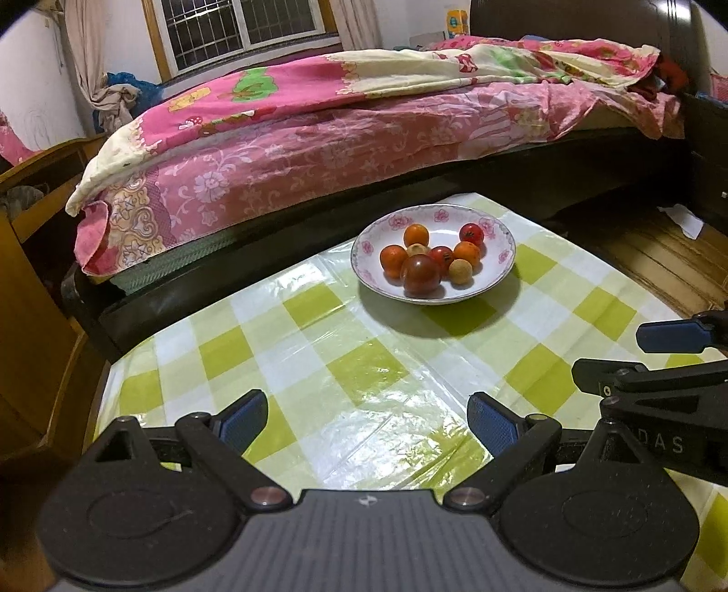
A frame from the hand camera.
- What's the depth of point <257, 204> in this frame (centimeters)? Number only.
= 38.5
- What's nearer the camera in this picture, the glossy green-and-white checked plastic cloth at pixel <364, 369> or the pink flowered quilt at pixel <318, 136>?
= glossy green-and-white checked plastic cloth
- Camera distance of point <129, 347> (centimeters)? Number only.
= 38.5
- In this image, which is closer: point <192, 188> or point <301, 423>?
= point <301, 423>
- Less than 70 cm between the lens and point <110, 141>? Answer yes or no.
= yes
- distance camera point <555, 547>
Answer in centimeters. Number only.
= 4.0
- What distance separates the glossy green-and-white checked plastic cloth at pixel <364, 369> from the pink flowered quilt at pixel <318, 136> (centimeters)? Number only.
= 29.4
